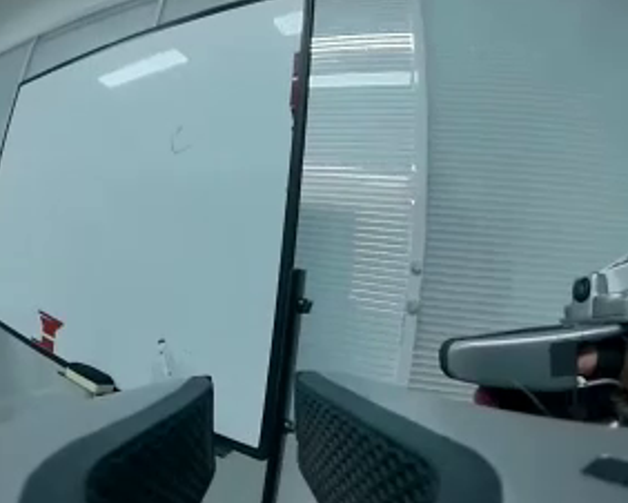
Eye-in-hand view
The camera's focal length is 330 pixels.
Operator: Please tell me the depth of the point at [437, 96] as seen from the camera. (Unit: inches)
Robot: 38.2 inches.
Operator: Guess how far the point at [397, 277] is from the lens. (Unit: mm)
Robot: 953 millimetres.
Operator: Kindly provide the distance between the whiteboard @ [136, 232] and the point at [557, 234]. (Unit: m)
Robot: 1.085 metres.
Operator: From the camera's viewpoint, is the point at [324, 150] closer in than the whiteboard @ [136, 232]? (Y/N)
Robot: N.
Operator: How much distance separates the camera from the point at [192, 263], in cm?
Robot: 60.0 centimetres.
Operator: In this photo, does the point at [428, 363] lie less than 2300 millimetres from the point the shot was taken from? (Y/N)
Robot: Y.
